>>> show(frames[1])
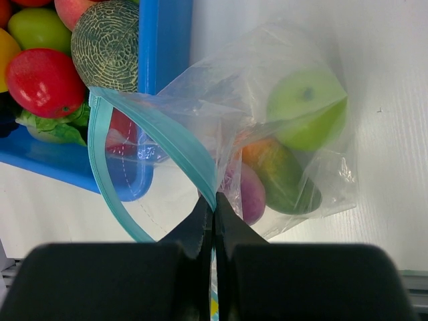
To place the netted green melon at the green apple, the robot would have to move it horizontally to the right in the image.
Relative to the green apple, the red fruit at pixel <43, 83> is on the left in the image.
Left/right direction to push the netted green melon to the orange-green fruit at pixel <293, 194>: right.
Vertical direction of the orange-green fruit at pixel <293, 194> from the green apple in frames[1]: down
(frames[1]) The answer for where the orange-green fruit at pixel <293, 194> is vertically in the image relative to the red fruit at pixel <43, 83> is down.
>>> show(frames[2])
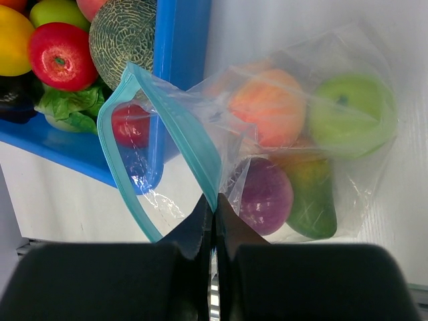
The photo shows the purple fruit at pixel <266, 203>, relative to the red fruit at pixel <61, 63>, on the right.
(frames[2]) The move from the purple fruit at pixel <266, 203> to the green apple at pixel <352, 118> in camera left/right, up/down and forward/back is 83mm right, 80mm up and 3mm forward.
